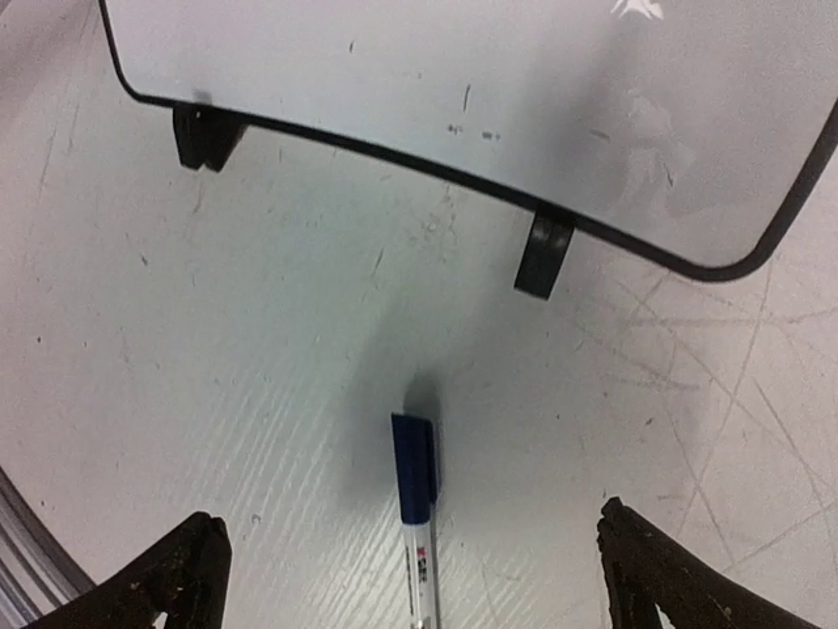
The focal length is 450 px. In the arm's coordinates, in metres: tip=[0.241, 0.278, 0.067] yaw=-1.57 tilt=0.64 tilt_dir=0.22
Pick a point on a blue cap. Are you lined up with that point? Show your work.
Blue cap: at (415, 468)
Where the gripper would land if it went straight down: (446, 481)
Error right in the image: about -0.011 m
Error up in the image: about 0.007 m
Image right, in the arm's axes = (cos(yaw), sin(yaw)) = (cos(-1.57), sin(-1.57)) = (0.001, -1.000)
Image up, in the arm's axes = (-sin(yaw), cos(yaw)) = (1.000, 0.001)
Move = error right * image right + error up * image up = -0.011 * (0.001, -1.000) + 0.007 * (1.000, 0.001) = (0.007, 0.011) m
New position = tip + move = (0.241, 0.278) + (0.007, 0.011) = (0.248, 0.289) m
Distance to move = sqrt(0.007^2 + 0.011^2) = 0.013 m
Lined up (within 0.02 m)? 0.013 < 0.02, so yes
